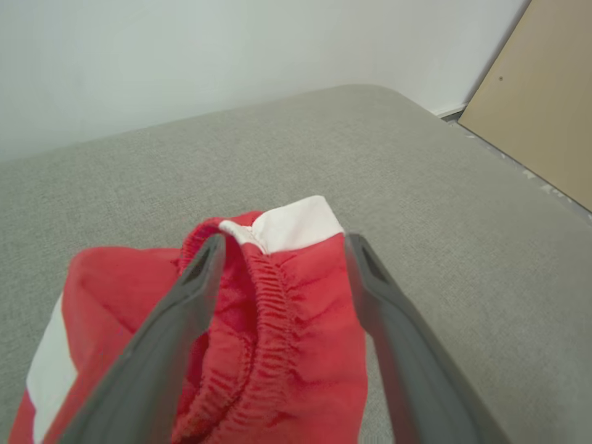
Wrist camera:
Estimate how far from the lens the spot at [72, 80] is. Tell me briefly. Roughly 14.7 in.
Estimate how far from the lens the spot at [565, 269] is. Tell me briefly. Roughly 12.1 in.
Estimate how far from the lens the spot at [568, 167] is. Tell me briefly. Roughly 41.4 in.
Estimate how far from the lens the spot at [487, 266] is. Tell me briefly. Roughly 11.3 in.
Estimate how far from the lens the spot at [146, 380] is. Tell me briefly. Roughly 2.3 in.
